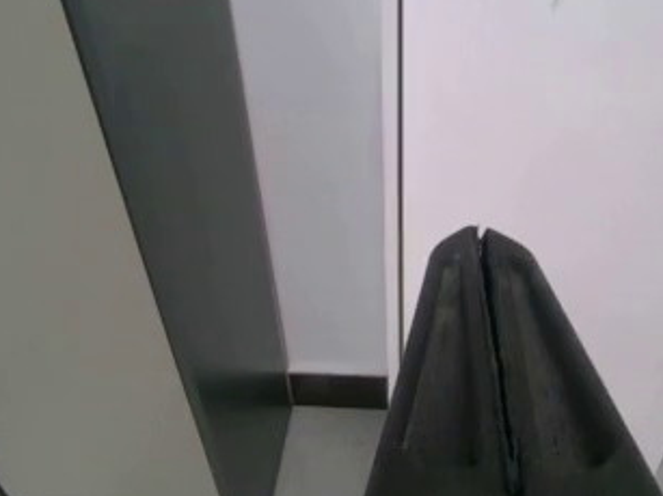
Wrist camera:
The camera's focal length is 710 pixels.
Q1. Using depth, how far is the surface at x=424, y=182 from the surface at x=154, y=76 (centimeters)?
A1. about 21.6 cm

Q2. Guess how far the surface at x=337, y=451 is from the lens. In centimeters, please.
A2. about 100.8 cm

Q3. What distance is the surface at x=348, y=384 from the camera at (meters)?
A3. about 1.041 m

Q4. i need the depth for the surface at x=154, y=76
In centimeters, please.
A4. about 53.5 cm

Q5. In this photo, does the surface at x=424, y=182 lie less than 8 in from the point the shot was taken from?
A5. no

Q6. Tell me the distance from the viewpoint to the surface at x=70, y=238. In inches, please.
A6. about 20.9 in

